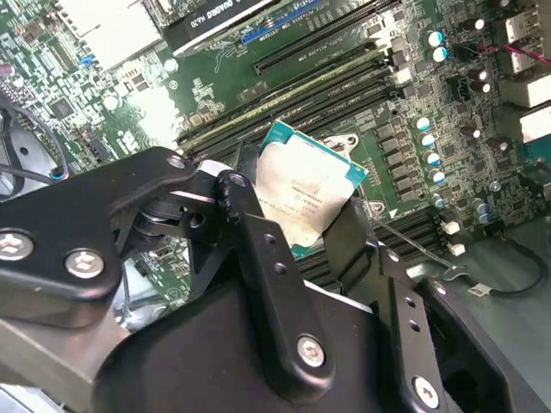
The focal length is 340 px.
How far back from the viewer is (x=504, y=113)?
0.700 feet

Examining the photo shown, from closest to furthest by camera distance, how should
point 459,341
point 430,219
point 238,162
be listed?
point 459,341 → point 238,162 → point 430,219

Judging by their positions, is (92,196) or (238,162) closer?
(92,196)

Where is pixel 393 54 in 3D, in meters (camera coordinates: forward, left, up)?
(0.191, -0.068, 0.085)

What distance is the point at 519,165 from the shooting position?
0.786 ft

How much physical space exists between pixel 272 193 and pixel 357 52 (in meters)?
0.118

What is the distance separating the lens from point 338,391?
0.066m

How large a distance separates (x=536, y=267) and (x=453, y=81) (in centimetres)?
13.5

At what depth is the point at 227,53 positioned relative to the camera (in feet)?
0.681

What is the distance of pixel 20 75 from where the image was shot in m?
0.212

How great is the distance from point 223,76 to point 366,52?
8.7cm

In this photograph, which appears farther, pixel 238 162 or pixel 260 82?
pixel 260 82

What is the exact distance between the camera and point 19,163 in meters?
0.232

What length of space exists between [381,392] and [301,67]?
188 millimetres

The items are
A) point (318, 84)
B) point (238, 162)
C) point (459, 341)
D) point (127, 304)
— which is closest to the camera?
point (459, 341)

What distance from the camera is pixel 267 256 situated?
0.262ft

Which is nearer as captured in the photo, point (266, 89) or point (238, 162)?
point (238, 162)

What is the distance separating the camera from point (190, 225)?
0.107 meters

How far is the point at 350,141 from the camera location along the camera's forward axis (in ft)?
0.759

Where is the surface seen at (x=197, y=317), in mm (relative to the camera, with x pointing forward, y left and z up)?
(66, 15, -22)

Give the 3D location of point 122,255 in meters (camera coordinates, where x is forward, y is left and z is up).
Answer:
(0.091, 0.041, -0.014)

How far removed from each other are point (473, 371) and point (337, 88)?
172mm

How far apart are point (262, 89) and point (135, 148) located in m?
0.096
